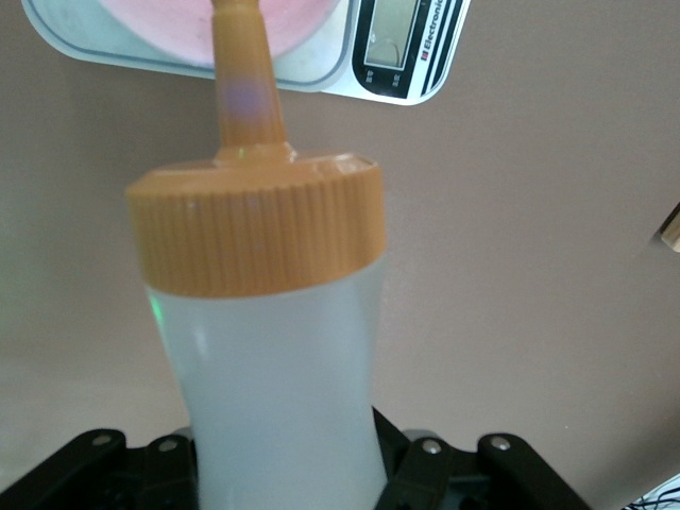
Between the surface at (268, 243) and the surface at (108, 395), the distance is 449 millimeters.
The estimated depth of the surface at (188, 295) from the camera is 87 millimeters.
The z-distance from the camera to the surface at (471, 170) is 275 millimeters.
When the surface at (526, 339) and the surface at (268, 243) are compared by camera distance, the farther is the surface at (526, 339).
